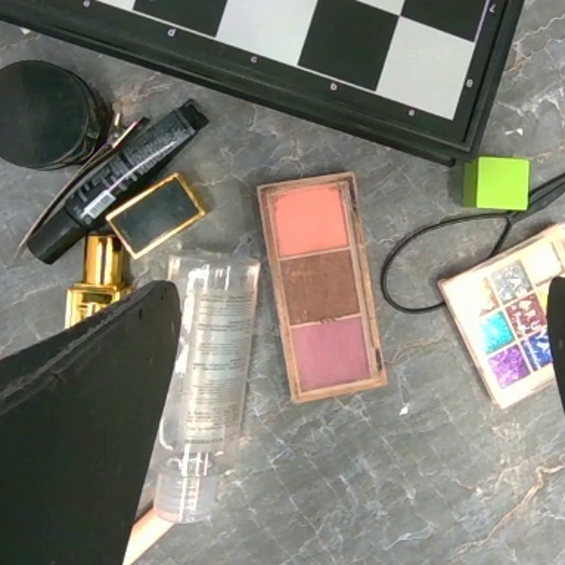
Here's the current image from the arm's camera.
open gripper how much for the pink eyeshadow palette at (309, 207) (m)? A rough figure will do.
0.05 m.
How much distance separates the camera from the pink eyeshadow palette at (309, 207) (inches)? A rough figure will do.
12 in.
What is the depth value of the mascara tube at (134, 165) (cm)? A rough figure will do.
28 cm.
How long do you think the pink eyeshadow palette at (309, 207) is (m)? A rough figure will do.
0.11 m.
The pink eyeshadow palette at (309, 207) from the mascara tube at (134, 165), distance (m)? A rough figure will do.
0.08 m.
